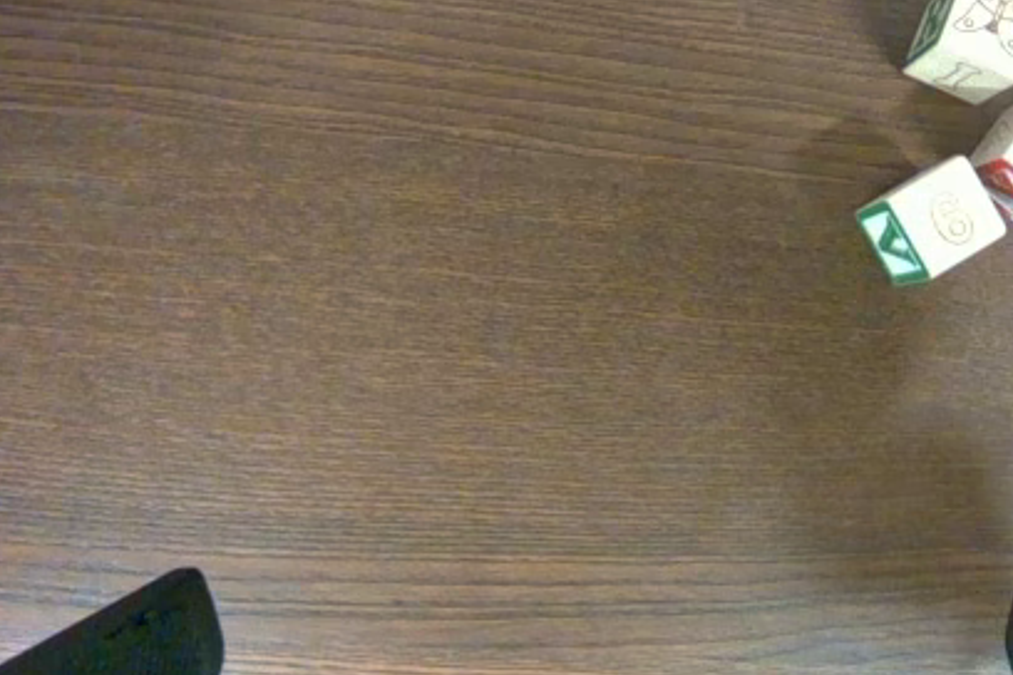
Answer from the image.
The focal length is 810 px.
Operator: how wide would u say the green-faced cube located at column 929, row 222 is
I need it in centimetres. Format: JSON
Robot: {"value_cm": 3.9}
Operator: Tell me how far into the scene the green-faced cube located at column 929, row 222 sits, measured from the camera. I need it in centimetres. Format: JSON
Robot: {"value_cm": 25.6}
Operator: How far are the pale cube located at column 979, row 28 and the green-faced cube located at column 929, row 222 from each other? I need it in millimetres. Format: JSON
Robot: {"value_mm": 66}
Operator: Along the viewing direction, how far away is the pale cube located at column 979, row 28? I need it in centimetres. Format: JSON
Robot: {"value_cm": 25.9}
